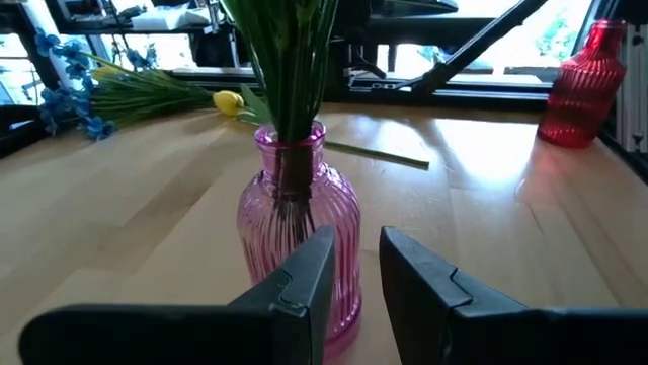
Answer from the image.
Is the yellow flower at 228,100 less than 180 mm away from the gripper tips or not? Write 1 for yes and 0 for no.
0
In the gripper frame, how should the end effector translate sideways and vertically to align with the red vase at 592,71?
right: 266 mm and up: 53 mm
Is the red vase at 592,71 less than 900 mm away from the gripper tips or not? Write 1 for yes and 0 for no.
1
